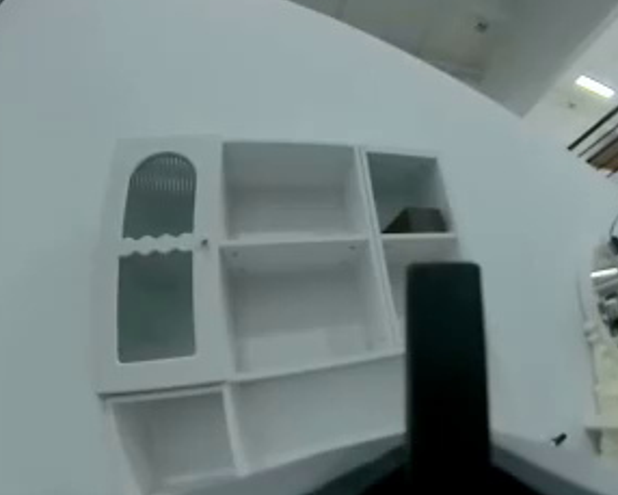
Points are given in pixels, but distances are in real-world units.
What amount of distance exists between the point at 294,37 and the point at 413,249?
4.215ft

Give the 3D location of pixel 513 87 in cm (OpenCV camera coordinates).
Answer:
(268.7, -237.0, 375.2)

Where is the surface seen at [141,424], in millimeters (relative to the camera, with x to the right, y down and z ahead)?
(-467, 444, 814)

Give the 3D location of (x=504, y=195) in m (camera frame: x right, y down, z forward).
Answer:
(0.904, -0.268, 1.349)

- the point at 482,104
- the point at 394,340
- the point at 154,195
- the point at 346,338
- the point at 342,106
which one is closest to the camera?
the point at 394,340

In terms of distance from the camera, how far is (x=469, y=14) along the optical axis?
3.456 meters

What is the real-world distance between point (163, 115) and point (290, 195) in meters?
0.602

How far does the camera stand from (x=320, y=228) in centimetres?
116.6

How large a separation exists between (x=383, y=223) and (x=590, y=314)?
109.0 centimetres

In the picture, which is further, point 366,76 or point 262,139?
point 366,76

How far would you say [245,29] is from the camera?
1551mm

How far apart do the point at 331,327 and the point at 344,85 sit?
1.102 metres

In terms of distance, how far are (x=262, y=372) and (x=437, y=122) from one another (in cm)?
136.7

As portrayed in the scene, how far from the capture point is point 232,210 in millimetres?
1158

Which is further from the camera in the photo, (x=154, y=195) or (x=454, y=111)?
(x=454, y=111)

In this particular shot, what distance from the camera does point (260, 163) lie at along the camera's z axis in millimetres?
1077

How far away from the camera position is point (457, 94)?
1609mm

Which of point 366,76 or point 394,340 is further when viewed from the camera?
point 366,76

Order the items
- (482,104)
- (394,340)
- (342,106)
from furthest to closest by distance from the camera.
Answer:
(482,104) → (342,106) → (394,340)

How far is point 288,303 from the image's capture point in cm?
105.9

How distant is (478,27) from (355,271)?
177.51 inches

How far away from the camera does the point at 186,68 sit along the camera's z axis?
4.568 feet

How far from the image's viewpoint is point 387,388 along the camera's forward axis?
977 millimetres
